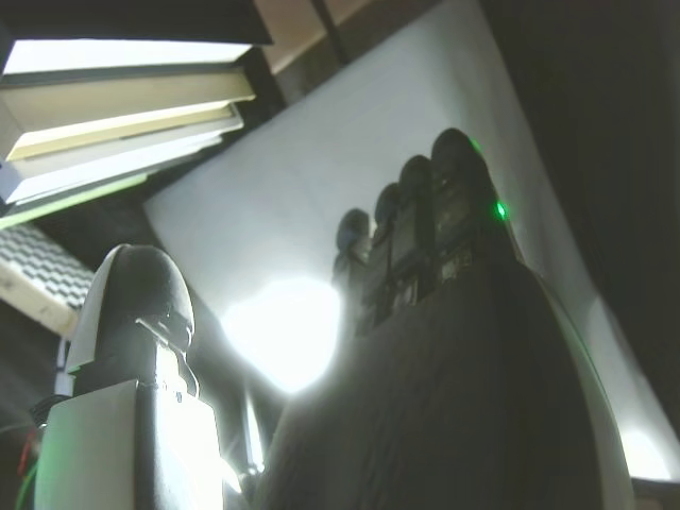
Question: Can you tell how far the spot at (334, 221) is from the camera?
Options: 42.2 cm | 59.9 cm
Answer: 42.2 cm

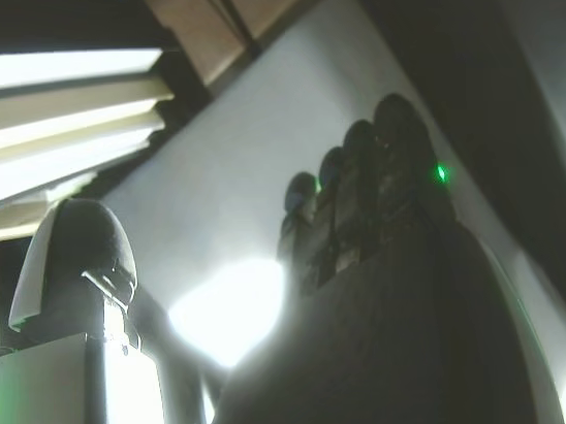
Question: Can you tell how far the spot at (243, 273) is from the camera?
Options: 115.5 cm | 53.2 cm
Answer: 53.2 cm

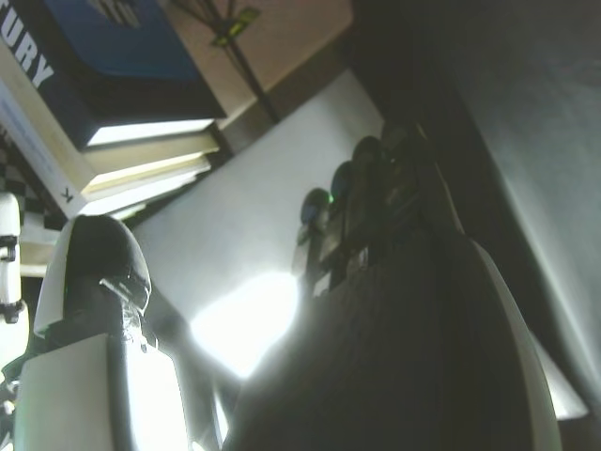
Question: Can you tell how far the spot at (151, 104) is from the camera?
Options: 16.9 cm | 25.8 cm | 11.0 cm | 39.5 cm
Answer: 25.8 cm

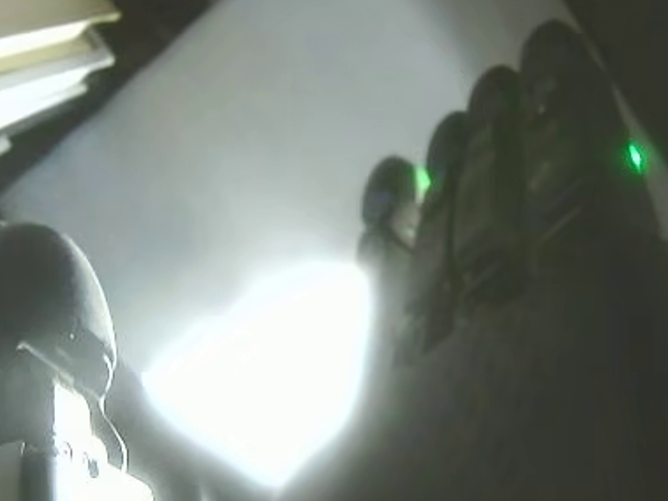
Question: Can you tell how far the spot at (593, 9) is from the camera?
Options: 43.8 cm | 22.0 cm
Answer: 43.8 cm

